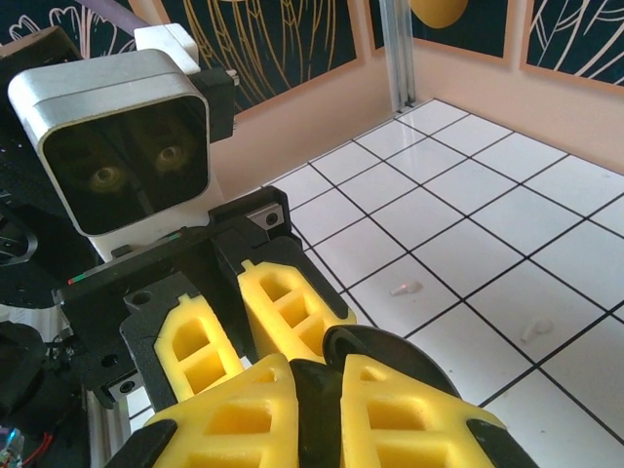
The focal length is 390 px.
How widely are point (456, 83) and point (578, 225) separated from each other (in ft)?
1.200

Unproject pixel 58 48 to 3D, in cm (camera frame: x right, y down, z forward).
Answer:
(-10.6, -7.9, 15.9)

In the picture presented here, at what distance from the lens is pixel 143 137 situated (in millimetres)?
97

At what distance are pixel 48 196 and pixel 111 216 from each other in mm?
81

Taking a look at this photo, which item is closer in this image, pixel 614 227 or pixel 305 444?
pixel 305 444

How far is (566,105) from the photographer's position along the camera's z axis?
545 millimetres

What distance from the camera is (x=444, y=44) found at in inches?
27.25

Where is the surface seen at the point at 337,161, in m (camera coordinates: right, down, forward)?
(0.048, -0.142, 0.715)

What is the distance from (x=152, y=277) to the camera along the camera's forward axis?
0.135 meters

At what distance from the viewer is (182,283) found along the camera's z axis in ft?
0.416

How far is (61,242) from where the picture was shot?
0.700 feet

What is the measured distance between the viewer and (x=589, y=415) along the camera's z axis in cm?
33.4

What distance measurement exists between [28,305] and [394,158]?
575mm

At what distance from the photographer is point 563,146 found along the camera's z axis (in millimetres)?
583

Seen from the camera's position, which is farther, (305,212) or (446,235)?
(305,212)

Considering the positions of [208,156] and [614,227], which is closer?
[208,156]

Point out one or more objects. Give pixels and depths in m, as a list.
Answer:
- white earbud [405, 289]: 0.477 m

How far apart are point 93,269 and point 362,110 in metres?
0.772
